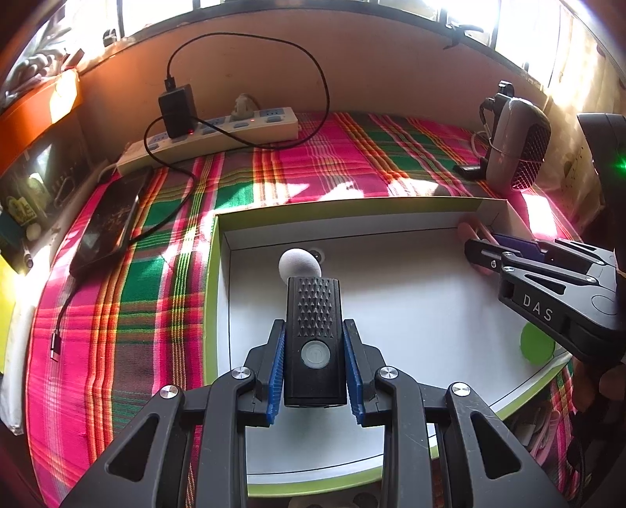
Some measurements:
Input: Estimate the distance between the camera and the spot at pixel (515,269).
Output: About 9.3 cm.
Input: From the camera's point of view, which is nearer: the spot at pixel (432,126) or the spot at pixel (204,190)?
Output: The closer one is the spot at pixel (204,190).
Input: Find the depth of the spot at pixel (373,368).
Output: The depth is 8.3 cm.
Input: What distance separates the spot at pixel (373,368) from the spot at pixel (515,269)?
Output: approx 9.2 cm
